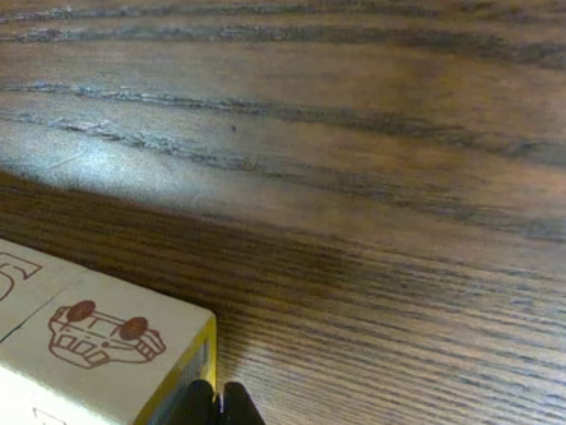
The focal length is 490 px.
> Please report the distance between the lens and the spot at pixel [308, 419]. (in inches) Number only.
4.0
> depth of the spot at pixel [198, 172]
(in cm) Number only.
8.4
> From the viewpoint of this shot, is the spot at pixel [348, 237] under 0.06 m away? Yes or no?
No
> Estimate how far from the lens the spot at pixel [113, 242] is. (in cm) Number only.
9.9
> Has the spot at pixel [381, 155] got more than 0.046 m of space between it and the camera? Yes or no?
Yes
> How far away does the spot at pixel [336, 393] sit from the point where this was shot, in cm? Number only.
9.6
